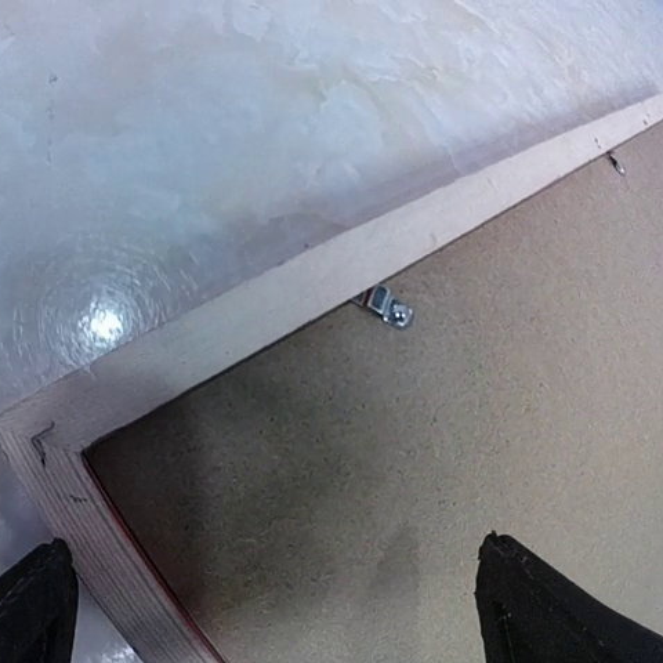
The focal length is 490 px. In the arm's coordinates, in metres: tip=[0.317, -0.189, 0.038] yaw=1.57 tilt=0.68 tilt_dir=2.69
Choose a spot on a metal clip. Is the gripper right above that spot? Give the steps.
Metal clip: pixel (379, 300)
Going straight down, the gripper lands at: (237, 540)
Offset right in the image ≈ 0.043 m
Offset up in the image ≈ 0.066 m
Image right, in the arm's axes = (cos(yaw), sin(yaw)) = (cos(1.57), sin(1.57)) = (0.001, 1.000)
Image up, in the arm's axes = (-sin(yaw), cos(yaw)) = (-1.000, 0.001)
Move = offset right × image right + offset up × image up = 0.043 × (0.001, 1.000) + 0.066 × (-1.000, 0.001) = (-0.066, 0.043) m
Target = tip + move = (0.317, -0.189) + (-0.066, 0.043) = (0.251, -0.146) m
Length of the move = √((-0.066)² + 0.043²) = 0.079 m
Lined up (within 0.02 m)? 0.079 ≥ 0.02, so no
